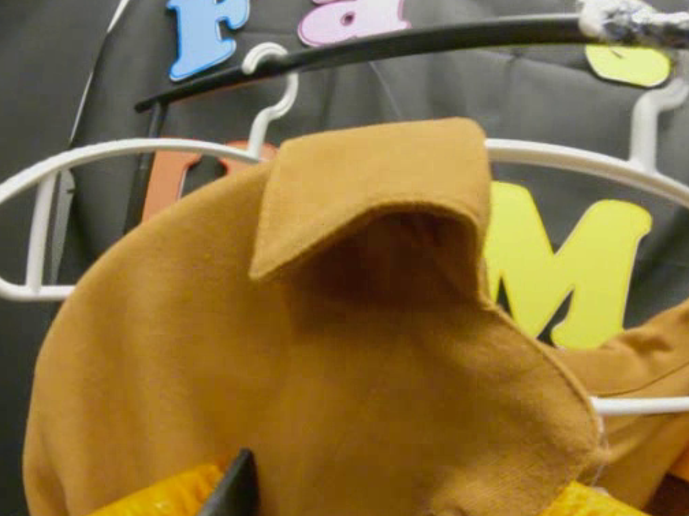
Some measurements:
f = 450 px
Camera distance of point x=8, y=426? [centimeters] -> 63.3 cm
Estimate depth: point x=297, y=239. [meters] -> 0.091 m
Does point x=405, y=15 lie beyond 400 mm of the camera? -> yes
